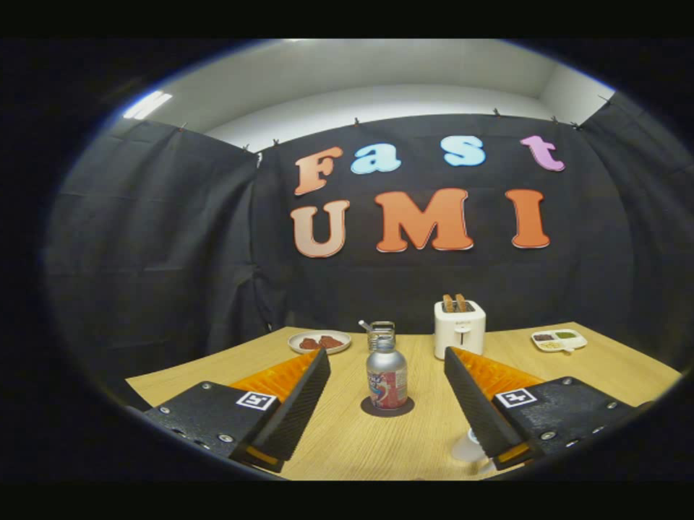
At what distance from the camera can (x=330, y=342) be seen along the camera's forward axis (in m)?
0.77

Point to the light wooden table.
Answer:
(583,369)

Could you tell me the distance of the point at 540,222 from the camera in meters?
0.68

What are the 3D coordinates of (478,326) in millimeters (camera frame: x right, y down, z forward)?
(308, 180, 479)

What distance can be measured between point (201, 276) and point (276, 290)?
41.5 cm

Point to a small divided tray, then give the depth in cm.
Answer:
(559,339), 46.3 cm

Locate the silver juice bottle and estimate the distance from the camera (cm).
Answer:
[386, 377], 34.1 cm

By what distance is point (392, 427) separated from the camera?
0.976ft

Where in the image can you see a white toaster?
(460, 326)

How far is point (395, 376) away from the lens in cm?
34.2

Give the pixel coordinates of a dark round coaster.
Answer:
[387, 412]

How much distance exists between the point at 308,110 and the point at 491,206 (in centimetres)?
147.1

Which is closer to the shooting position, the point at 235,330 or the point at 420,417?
the point at 420,417

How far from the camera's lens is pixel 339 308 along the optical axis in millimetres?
1028

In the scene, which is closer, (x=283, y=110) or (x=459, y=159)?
(x=459, y=159)

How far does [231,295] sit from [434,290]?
96.3 centimetres

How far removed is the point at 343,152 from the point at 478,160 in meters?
0.63

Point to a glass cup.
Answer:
[382, 332]

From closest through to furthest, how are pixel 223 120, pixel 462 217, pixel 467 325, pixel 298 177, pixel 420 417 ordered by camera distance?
pixel 420 417, pixel 467 325, pixel 462 217, pixel 298 177, pixel 223 120

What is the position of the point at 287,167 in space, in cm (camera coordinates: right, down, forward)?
(-34.6, -58.8, 120.7)

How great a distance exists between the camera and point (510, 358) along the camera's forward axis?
1.518ft

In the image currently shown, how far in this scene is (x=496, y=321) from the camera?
2.424 ft

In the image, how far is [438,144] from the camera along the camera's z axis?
2.836 ft
